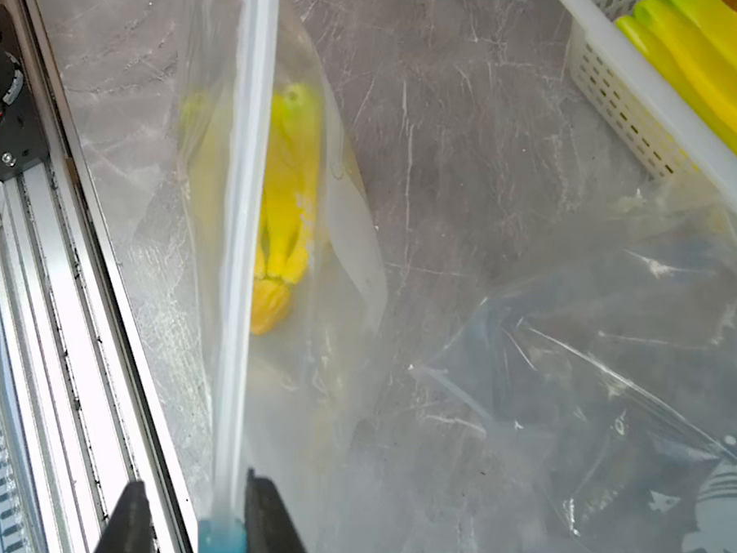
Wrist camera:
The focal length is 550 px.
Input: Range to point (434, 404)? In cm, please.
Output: Close to 41.5 cm.
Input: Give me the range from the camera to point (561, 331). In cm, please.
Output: Around 43.2 cm.
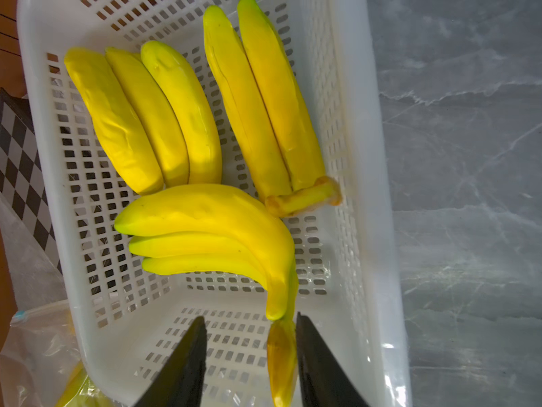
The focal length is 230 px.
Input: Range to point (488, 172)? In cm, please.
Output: Close to 18.0 cm.
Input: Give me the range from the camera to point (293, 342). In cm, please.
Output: Around 12.5 cm.
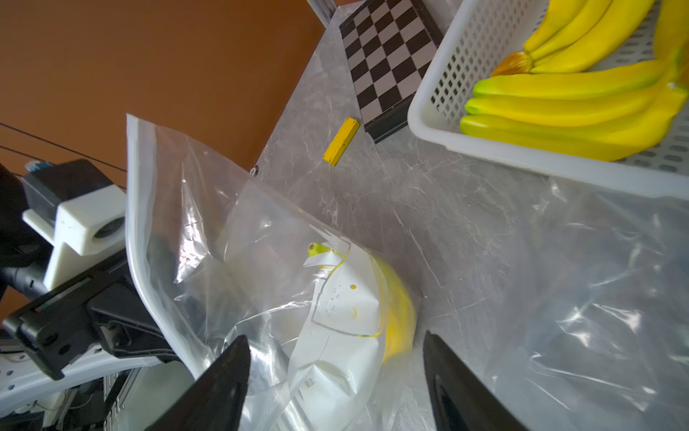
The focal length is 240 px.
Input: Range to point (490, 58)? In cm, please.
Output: Close to 32.0 cm.
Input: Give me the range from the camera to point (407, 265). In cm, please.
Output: Around 33.6 cm.
